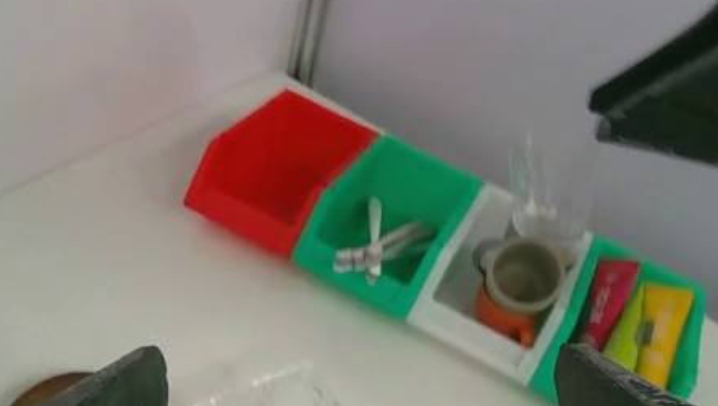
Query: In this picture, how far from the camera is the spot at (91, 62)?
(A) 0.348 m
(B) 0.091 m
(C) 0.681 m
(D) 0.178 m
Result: (C) 0.681 m
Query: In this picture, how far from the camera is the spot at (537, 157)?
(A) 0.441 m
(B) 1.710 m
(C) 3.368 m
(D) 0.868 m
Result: (D) 0.868 m
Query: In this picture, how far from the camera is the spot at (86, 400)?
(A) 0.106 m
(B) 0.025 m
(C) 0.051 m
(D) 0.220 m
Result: (A) 0.106 m
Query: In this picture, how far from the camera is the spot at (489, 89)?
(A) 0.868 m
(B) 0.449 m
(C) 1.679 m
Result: (A) 0.868 m
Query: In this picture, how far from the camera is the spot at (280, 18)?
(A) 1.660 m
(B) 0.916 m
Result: (B) 0.916 m
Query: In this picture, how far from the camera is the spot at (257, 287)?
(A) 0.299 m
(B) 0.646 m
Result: (B) 0.646 m
